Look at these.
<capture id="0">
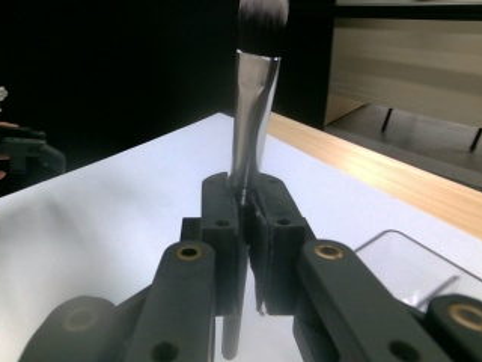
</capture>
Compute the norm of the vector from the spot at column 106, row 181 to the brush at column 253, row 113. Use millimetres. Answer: Roughly 478 millimeters.
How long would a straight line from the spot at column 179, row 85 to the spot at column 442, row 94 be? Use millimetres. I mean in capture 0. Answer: Roughly 1052 millimeters.
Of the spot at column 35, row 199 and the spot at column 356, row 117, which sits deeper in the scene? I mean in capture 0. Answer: The spot at column 356, row 117.
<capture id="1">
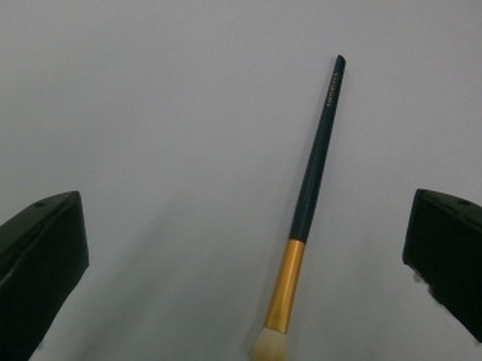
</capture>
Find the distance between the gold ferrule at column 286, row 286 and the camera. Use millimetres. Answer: Roughly 129 millimeters.
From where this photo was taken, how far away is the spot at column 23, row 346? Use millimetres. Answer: Roughly 59 millimeters.
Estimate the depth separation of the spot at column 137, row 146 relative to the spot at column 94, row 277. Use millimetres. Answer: Roughly 22 millimeters.
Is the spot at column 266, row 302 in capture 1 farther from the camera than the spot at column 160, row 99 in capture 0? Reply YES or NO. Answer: NO.
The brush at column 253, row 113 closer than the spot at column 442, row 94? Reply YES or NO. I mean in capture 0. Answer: YES.
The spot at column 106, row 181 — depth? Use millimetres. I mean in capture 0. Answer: Roughly 508 millimeters.
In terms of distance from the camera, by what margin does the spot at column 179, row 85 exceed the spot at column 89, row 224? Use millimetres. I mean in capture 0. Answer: Roughly 692 millimeters.
